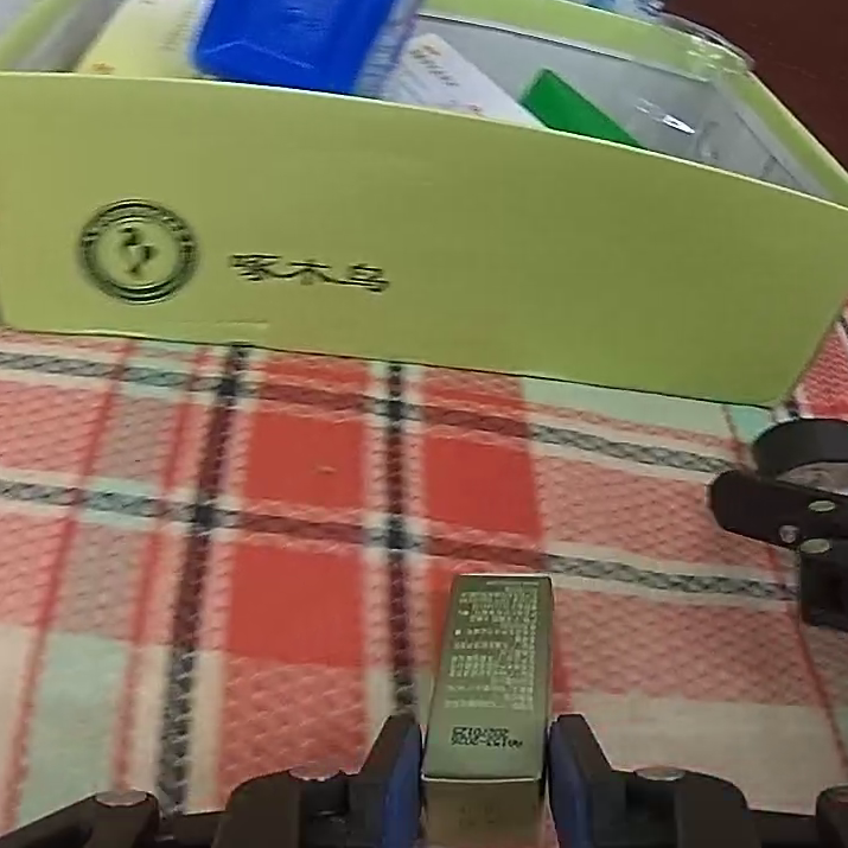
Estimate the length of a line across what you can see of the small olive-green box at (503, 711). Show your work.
True size ≈ 2.1 cm
Edges: (430, 705), (551, 716)
Size in pixels = √((551 - 430)² + (716 - 705)²) = 121 px
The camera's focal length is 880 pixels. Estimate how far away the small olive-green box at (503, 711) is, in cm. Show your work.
Depth = focal length · true size / size in pixels = 880 · 2.1 / 121 = 15.3 cm
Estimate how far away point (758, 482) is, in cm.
23.7
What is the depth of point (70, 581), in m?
0.190
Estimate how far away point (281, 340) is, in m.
0.262
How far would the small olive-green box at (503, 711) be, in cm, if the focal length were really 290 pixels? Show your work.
Depth = focal length · true size / size in pixels = 290 · 2.1 / 121 = 5.0 cm
